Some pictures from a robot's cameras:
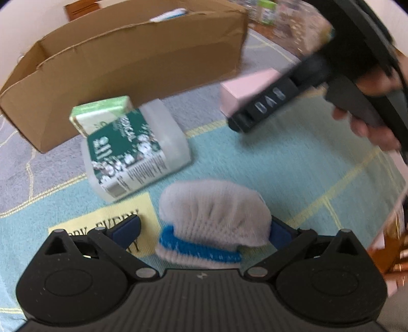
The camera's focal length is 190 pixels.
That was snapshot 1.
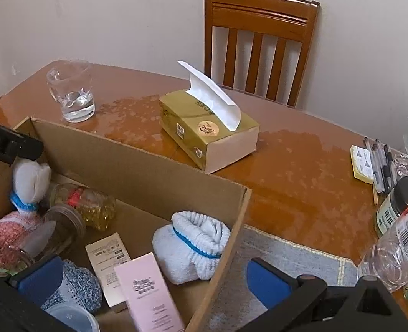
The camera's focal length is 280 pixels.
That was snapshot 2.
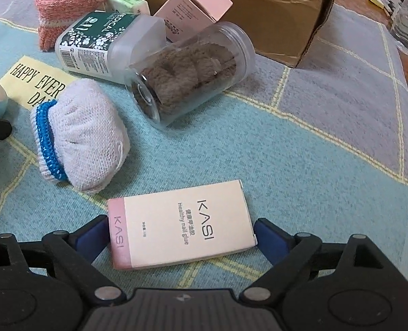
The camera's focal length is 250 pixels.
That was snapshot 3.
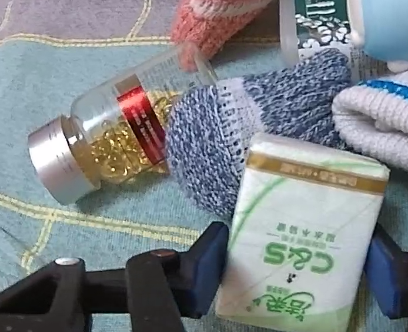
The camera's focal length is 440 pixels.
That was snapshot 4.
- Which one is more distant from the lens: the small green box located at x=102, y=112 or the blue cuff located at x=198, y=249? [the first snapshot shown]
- The small green box
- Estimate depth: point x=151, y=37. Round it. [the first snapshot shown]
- Around 13 centimetres
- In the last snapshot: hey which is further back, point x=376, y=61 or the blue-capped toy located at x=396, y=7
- Point x=376, y=61
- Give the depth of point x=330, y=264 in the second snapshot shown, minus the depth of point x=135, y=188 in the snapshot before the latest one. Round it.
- 14 centimetres
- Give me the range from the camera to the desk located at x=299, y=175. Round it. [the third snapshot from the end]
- Around 42 centimetres
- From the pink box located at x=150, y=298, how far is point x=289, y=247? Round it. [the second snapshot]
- Around 18 centimetres
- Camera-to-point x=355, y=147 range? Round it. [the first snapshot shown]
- Around 19 centimetres
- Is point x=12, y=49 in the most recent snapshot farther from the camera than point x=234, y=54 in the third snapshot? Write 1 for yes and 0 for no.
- 1
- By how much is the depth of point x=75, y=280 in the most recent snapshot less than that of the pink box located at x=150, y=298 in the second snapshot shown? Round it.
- 14 centimetres
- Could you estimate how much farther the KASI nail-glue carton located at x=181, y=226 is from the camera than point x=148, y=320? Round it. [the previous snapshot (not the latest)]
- Around 8 centimetres
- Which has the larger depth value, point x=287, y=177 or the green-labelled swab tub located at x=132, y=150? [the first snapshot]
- Point x=287, y=177
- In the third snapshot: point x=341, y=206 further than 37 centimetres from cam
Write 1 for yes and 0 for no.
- 0
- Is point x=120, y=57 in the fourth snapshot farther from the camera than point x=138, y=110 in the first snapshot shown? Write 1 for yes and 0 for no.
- 1
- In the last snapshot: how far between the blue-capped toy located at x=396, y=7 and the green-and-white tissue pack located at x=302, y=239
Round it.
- Around 9 centimetres
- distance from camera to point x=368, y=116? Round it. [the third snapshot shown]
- Around 21 centimetres
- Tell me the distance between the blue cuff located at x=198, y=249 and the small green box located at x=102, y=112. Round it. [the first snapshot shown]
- Around 14 centimetres
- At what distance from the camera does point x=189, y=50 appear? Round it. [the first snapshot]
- Around 17 centimetres
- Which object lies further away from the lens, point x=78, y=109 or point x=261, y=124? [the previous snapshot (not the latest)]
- Point x=261, y=124
